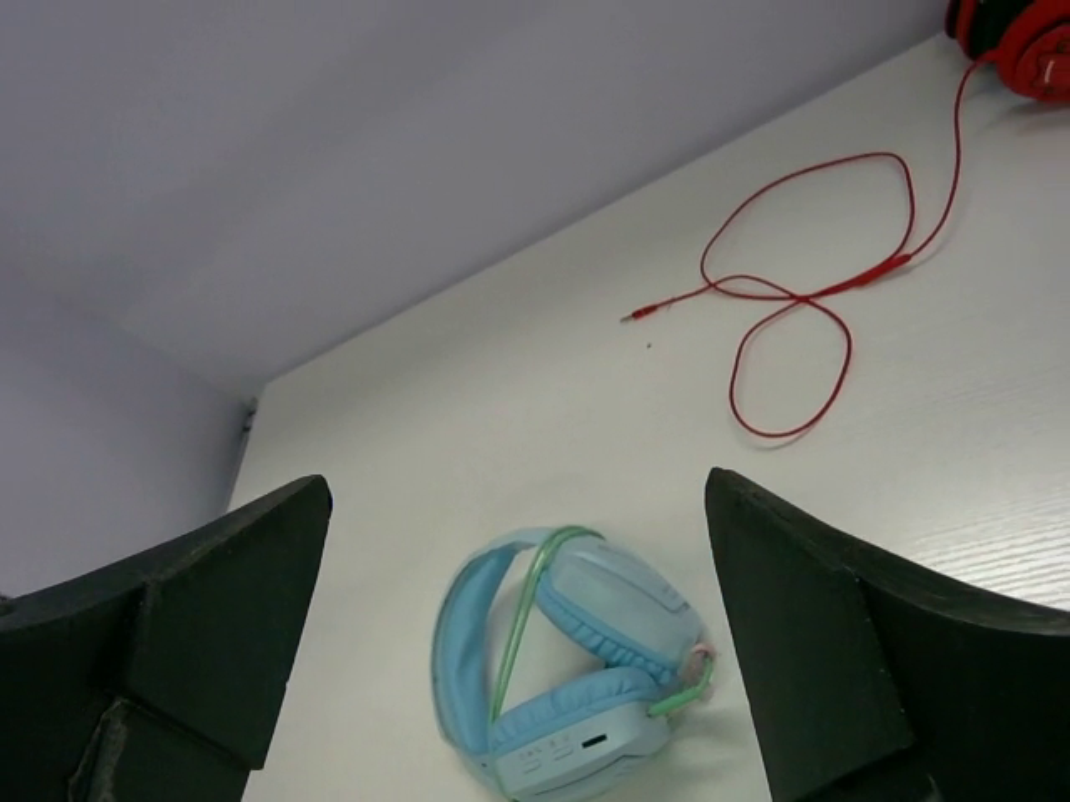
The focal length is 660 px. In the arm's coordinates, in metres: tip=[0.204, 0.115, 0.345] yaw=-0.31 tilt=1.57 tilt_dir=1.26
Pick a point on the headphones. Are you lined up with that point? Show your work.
Headphones: pixel (565, 744)
Spot straight below the gripper: (867, 755)
Error right in the image ≈ -0.132 m
Error up in the image ≈ 0.006 m
Image right, in the arm's axes = (cos(yaw), sin(yaw)) = (cos(-0.31), sin(-0.31)) = (0.952, -0.305)
Image up, in the arm's axes = (-sin(yaw), cos(yaw)) = (0.305, 0.952)
Move = error right * image right + error up * image up = -0.132 * (0.952, -0.305) + 0.006 * (0.305, 0.952) = (-0.124, 0.046) m
New position = tip + move = (0.204, 0.115) + (-0.124, 0.046) = (0.080, 0.161) m
Length of the move = sqrt((-0.124)^2 + 0.046^2) = 0.132 m
Lined up (within 0.02 m)? 0.132 >= 0.02, so no
